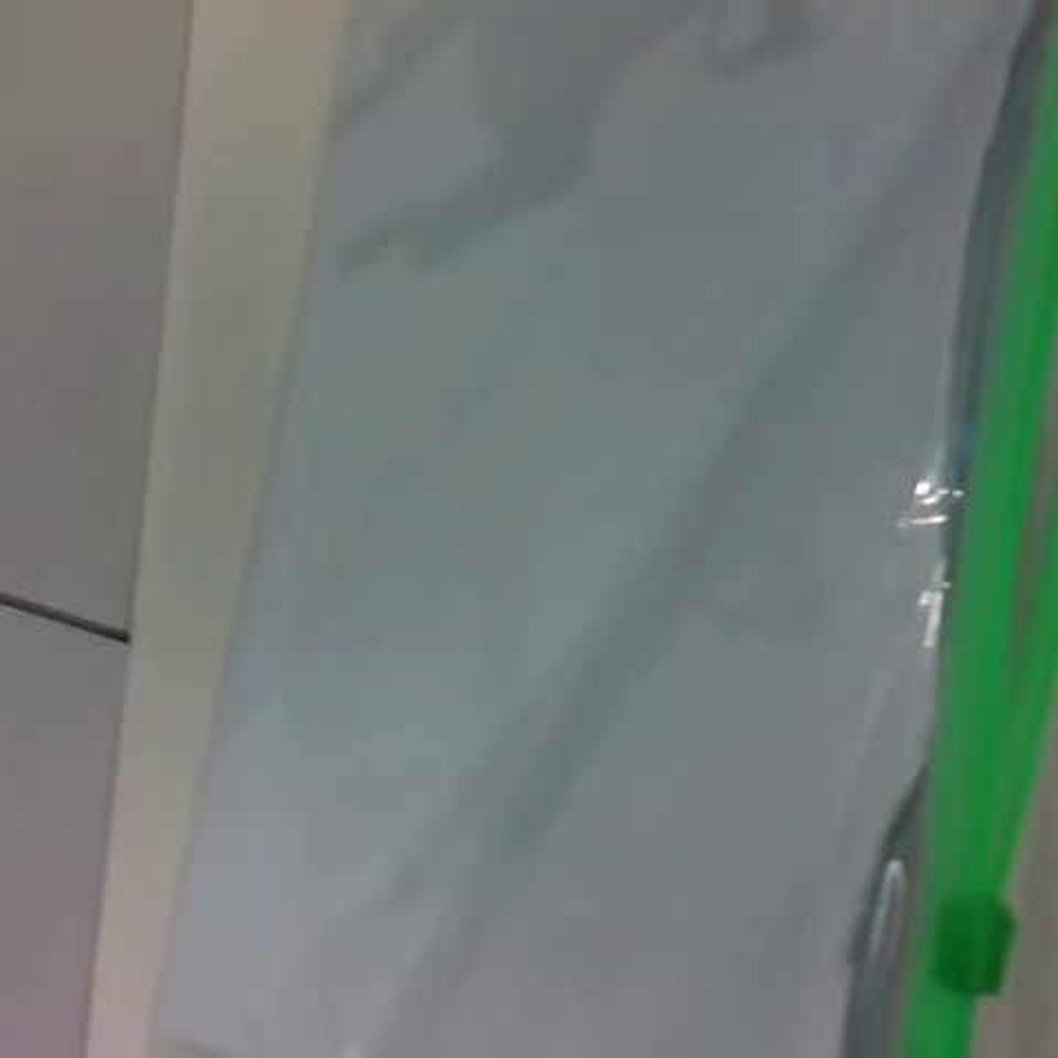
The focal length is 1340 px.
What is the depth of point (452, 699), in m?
0.325
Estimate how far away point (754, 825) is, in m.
0.259
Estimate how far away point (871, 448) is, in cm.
26.5
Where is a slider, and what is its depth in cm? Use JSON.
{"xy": [973, 944], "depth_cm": 22.5}
